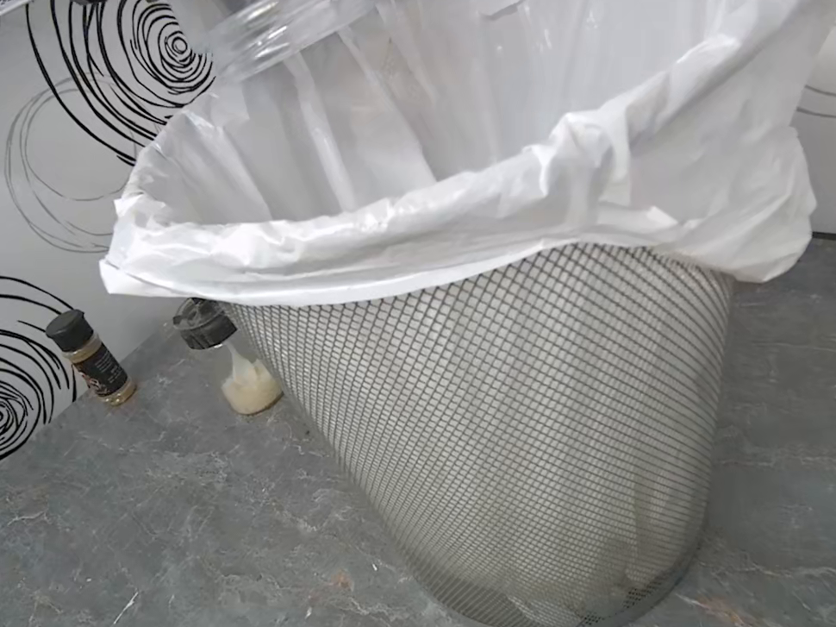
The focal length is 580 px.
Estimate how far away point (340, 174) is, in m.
0.34
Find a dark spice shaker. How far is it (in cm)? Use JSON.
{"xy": [90, 355], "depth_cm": 63.0}
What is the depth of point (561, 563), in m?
0.28
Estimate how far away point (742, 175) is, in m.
0.16
